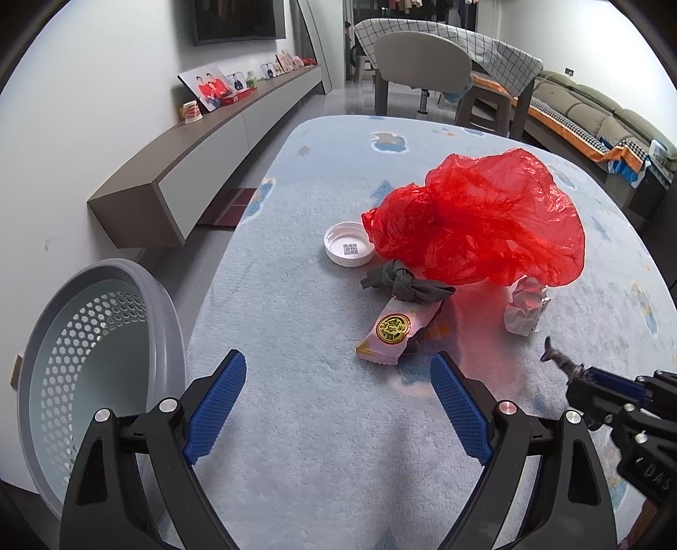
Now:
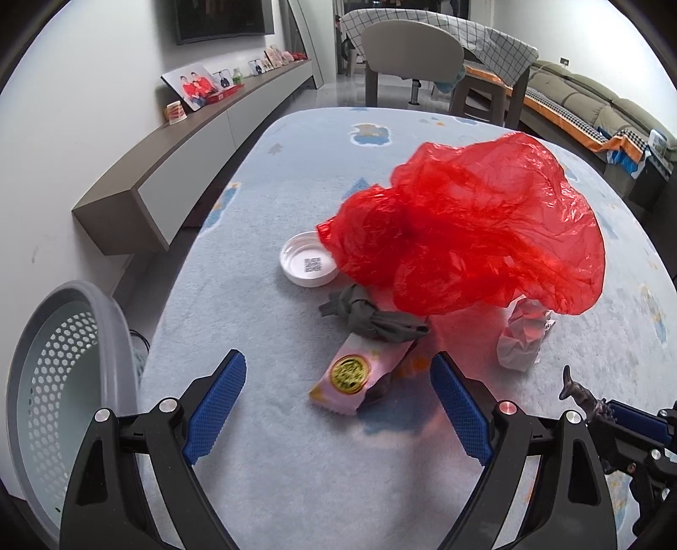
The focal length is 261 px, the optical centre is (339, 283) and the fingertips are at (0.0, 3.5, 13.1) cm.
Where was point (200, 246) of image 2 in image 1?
[243, 231]
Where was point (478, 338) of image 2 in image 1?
[488, 311]
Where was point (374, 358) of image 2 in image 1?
[412, 315]
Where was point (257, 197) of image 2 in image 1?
[293, 192]
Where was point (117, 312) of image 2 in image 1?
[162, 289]
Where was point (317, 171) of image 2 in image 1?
[345, 173]
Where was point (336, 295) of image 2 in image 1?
[376, 270]
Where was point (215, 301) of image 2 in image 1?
[263, 278]
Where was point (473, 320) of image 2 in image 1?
[483, 296]
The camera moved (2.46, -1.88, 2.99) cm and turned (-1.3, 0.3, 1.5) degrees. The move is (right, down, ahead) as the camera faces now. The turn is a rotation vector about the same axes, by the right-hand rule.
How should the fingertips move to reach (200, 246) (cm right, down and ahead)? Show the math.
In image 1: (243, 231)
Lens distortion: too large to triangulate
Estimated depth ≈ 18.8 cm
Right of the camera ≈ -11.3 cm
Down from the camera ≈ -3.0 cm
Offset = (right, down, depth) − fingertips = (-11.3, -3.0, 18.8) − (0.0, 3.5, 13.1) = (-11.3, -6.5, 5.7) cm
Between the fingers? no
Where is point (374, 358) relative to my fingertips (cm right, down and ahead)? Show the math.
In image 1: (412, 315)
Lens distortion: small
Corrected for the turn = (412, 315) rotated by (1.3, -0.3, -1.5) degrees = (411, 307)
Parallax in y = 307 − 358 = -51 px
Pixels from centre = 307 − 283 = 24 px
Depth = (focal length × move down − pixels from centre × move ahead) ÷ parallax = (261 × (-1.88) − 24 × 2.99) ÷ (-51) = (-490.68 − 71.76) ÷ (-51) = -562.44 ÷ (-51) = 11.0 cm
Right of the camera = (x − centre x) × depth ÷ focal length = (374 − 339) × 11.0 ÷ 261 = 1.5 cm
Down from the camera = (y − centre y) × depth ÷ focal length = (358 − 283) × 11.0 ÷ 261 = 3.2 cm
Offset = (right, down, depth) − fingertips = (1.5, 3.2, 11.0) − (0.0, 3.5, 13.1) = (1.5, -0.3, -2.1) cm
Between the fingers? yes
